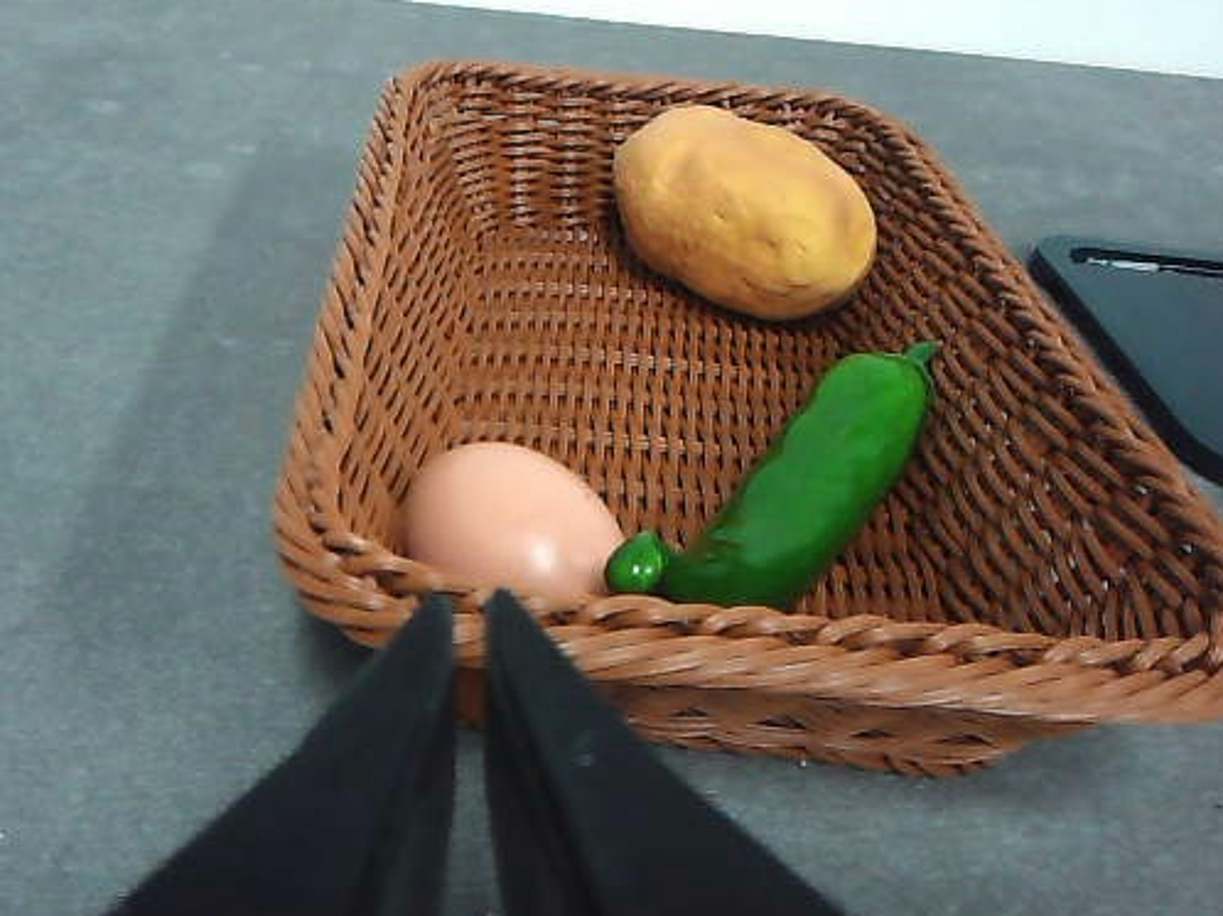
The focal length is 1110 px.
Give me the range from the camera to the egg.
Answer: About 0.242 meters.
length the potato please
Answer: About 0.095 meters.
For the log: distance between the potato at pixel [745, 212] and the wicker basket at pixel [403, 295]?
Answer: About 0.119 meters.
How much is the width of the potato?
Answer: About 0.062 meters.
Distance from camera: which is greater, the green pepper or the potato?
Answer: The potato.
